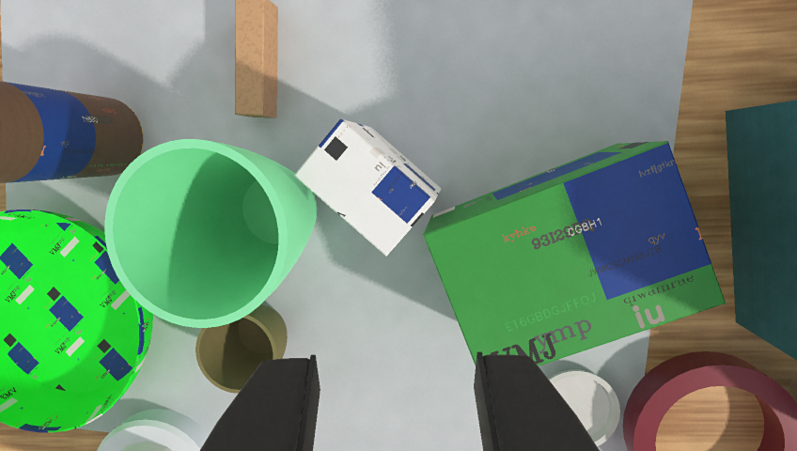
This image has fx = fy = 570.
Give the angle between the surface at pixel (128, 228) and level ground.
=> 87 deg.
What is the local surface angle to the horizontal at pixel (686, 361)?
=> 90 deg.
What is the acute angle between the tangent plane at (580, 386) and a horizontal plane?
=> 0 deg.
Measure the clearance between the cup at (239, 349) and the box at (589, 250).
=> 11.4 cm.
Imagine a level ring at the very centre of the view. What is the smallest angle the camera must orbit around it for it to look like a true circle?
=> 10 deg.
